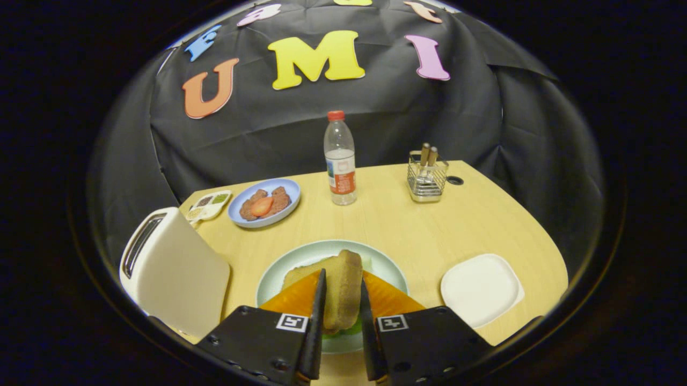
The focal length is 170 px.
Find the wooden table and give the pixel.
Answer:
(429, 230)

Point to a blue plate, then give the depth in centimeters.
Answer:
[264,204], 38.0 centimeters

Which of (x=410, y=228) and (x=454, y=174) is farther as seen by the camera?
(x=454, y=174)

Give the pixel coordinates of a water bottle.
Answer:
(339, 158)

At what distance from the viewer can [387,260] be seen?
21.9cm

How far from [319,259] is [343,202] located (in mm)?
181

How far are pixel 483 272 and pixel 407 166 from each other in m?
0.491

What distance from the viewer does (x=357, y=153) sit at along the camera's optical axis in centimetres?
67.8

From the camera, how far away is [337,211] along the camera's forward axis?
387 mm

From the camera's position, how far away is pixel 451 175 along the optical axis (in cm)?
50.4

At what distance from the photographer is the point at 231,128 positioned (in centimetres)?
52.8

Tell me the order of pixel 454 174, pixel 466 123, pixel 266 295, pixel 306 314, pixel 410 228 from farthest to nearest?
pixel 466 123, pixel 454 174, pixel 410 228, pixel 266 295, pixel 306 314

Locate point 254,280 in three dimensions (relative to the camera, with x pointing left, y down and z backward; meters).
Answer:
(0.154, 0.159, -0.220)

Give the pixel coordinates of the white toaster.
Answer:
(172, 268)

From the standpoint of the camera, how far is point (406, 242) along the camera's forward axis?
28.3 cm

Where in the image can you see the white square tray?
(481, 289)

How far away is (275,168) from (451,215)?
648mm

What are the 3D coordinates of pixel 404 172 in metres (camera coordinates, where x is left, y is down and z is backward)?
(-0.189, -0.091, -0.552)

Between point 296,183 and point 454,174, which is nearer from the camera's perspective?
point 296,183

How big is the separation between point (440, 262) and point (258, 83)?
835mm

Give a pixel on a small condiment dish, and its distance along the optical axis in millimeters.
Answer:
(209, 205), 404 millimeters

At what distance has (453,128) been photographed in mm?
622

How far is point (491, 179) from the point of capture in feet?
2.294
